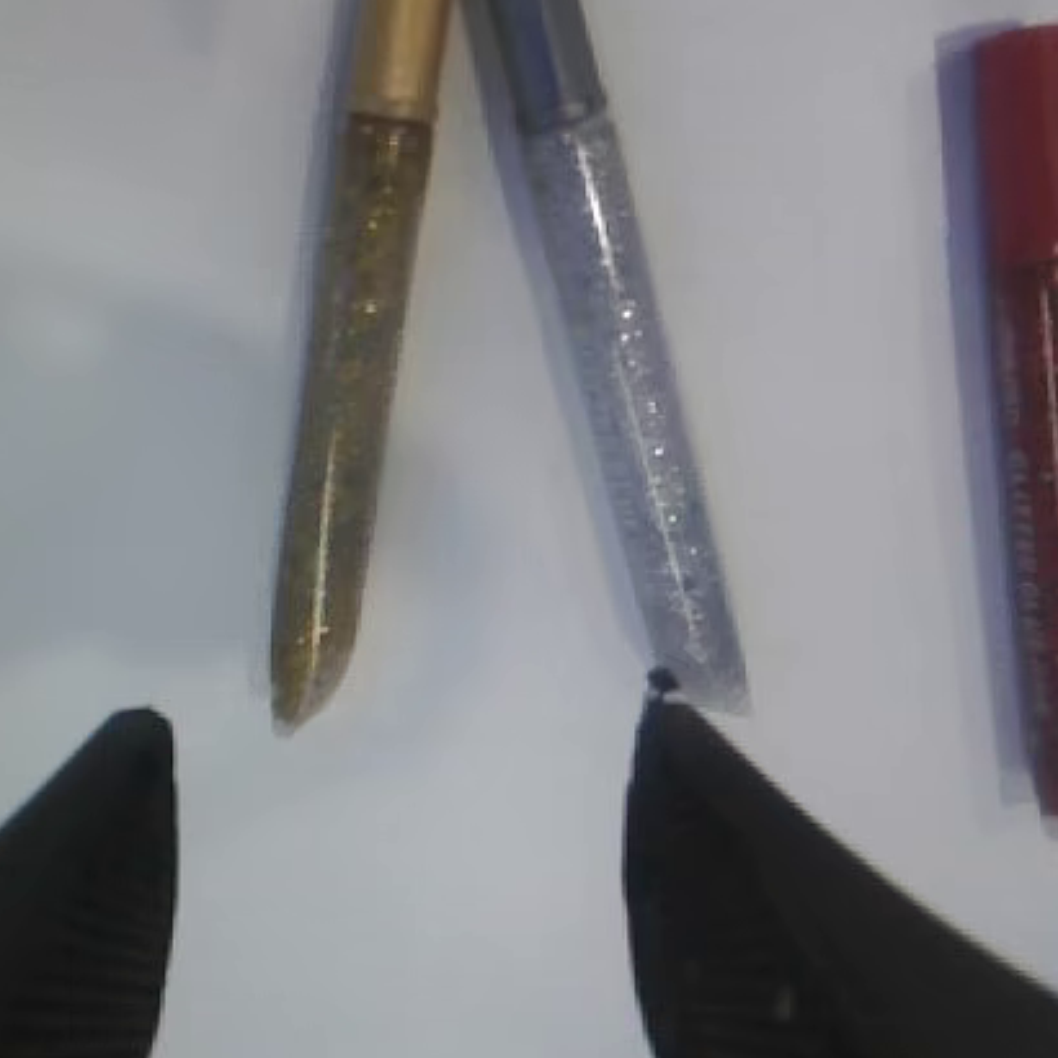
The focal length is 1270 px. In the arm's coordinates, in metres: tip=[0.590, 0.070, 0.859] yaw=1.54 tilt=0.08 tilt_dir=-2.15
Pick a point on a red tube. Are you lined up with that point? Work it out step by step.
Red tube: pixel (1028, 65)
Going straight down, the gripper lands at: (434, 484)
Offset right in the image ~ 0.082 m
Offset up in the image ~ 0.065 m
Image right, in the arm's axes = (cos(yaw), sin(yaw)) = (cos(1.54), sin(1.54)) = (0.031, 1.000)
Image up, in the arm's axes = (-sin(yaw), cos(yaw)) = (-1.000, 0.031)
Move = offset right * image right + offset up * image up = 0.082 * (0.031, 1.000) + 0.065 * (-1.000, 0.031) = (-0.062, 0.084) m
Target = tip + move = (0.590, 0.070) + (-0.062, 0.084) = (0.528, 0.154) m
Distance to move = sqrt((-0.062)**2 + 0.084**2) = 0.104 m
Lined up (within 0.02 m)? 0.104 >= 0.02, so no
